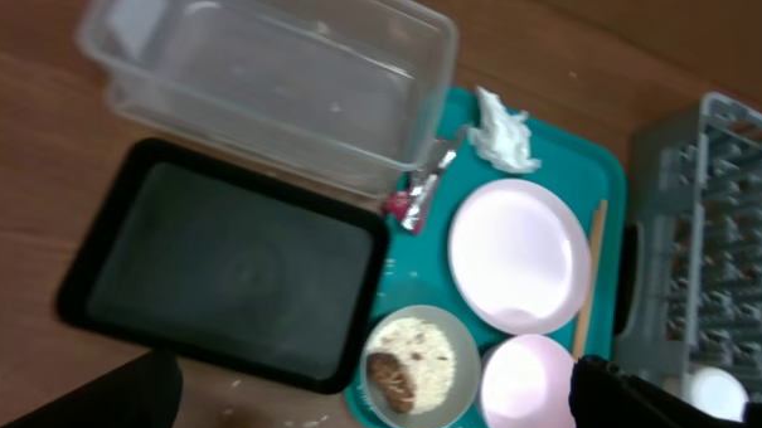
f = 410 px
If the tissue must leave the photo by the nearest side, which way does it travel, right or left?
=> Right.
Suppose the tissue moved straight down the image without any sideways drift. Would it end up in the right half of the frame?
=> Yes.
